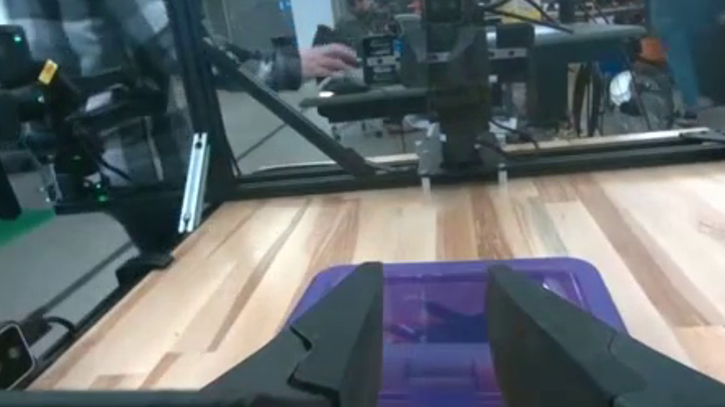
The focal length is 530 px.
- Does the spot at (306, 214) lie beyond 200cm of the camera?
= No.
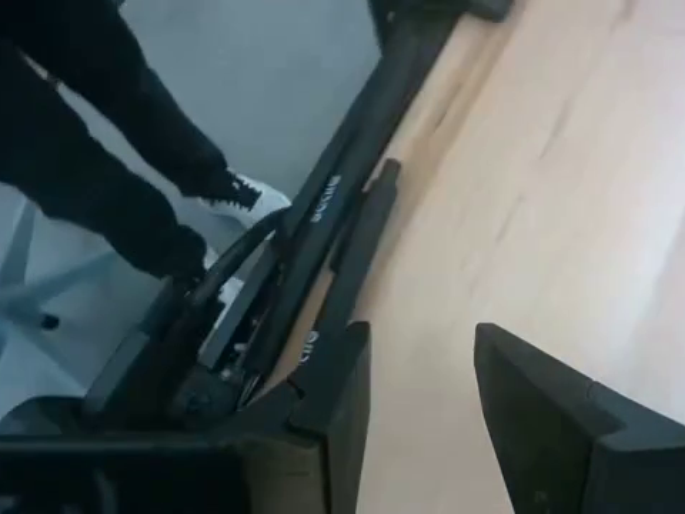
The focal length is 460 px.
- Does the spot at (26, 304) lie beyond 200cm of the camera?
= No.
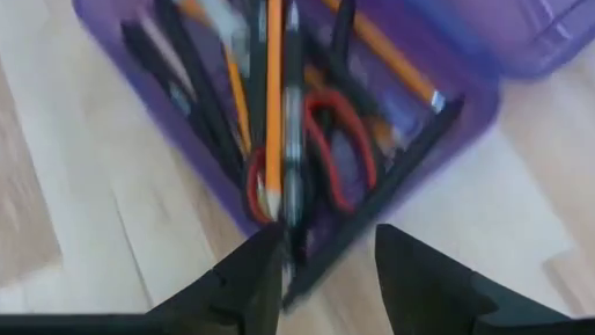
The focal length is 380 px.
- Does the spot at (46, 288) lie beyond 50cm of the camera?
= No.
